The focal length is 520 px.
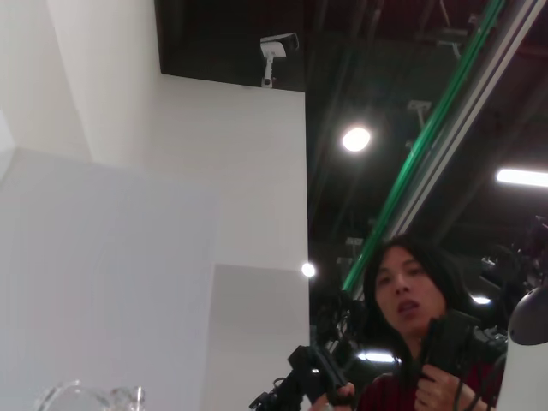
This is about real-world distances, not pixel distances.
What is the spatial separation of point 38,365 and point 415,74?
3.63 metres

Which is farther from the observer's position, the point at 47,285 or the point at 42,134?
the point at 42,134

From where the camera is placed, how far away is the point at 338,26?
365.6cm

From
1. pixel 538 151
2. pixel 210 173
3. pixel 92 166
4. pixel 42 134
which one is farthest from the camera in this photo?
pixel 538 151

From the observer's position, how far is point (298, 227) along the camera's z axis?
7.979 feet

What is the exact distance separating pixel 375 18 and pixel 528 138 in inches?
60.01

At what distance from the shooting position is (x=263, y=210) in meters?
2.45

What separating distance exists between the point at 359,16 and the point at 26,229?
3165 mm

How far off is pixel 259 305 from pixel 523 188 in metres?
3.31

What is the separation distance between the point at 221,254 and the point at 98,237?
54.17 inches

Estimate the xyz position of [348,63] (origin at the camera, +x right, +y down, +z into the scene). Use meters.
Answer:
(0.594, -1.065, 3.865)

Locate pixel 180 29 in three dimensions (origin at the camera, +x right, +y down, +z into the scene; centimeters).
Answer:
(-47.9, -97.1, 285.5)

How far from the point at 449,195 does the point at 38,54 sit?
4.00m

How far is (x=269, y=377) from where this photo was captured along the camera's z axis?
6.590 ft

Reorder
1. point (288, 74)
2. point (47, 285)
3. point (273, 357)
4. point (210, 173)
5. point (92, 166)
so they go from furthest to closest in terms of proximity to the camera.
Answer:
point (288, 74) > point (210, 173) > point (273, 357) > point (92, 166) > point (47, 285)

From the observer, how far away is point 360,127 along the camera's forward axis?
427.0 centimetres

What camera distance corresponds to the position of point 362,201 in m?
5.06

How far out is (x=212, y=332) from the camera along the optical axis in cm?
207.5

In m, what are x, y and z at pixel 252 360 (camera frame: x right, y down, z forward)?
(-0.063, 0.596, 2.035)

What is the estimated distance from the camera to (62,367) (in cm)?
78.3

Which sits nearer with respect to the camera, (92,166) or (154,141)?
(92,166)

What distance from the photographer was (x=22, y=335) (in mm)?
798
